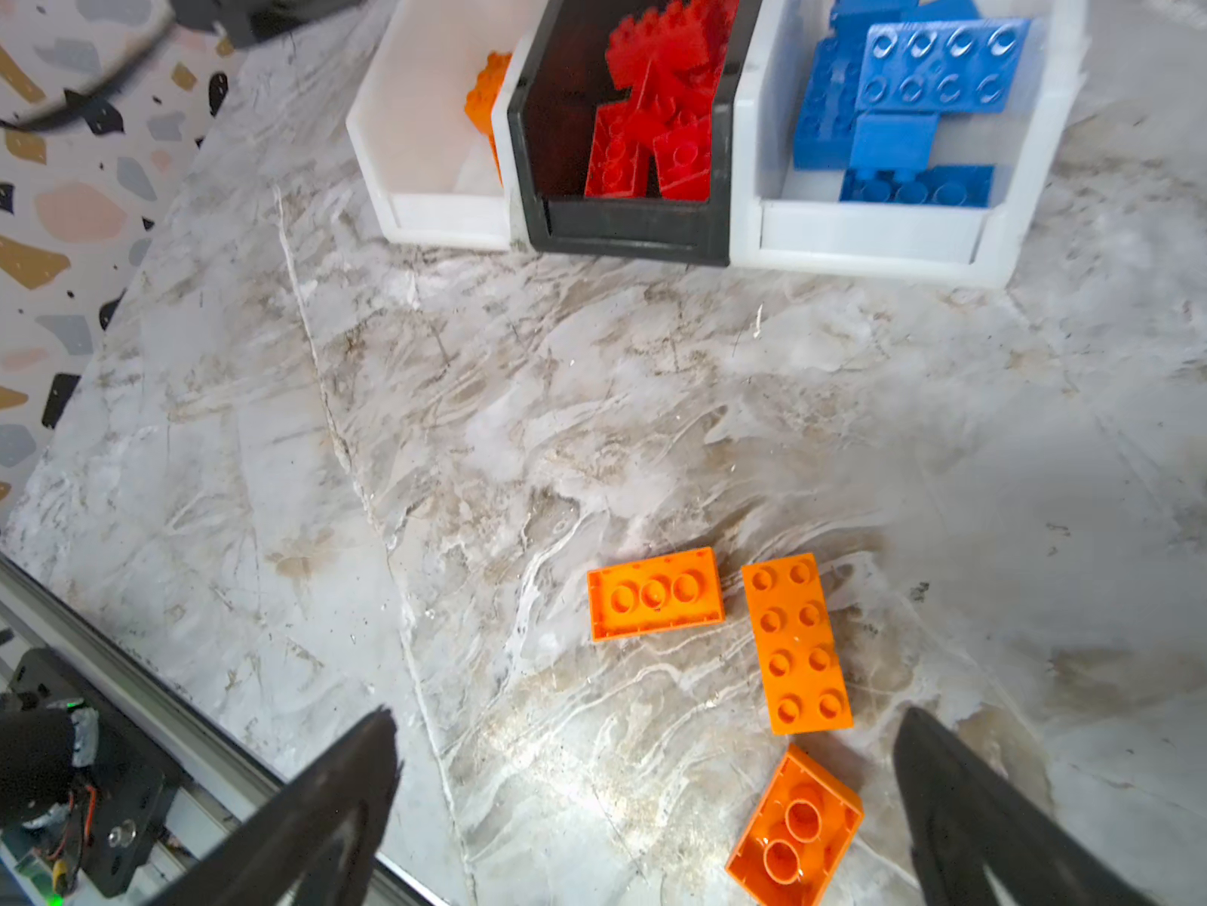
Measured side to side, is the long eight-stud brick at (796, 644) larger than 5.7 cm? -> No
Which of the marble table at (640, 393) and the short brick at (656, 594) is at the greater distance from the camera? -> marble table
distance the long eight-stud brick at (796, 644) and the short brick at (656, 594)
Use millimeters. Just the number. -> 67
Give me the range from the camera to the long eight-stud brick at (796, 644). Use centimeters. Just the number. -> 20.9
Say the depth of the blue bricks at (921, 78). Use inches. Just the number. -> 9.1
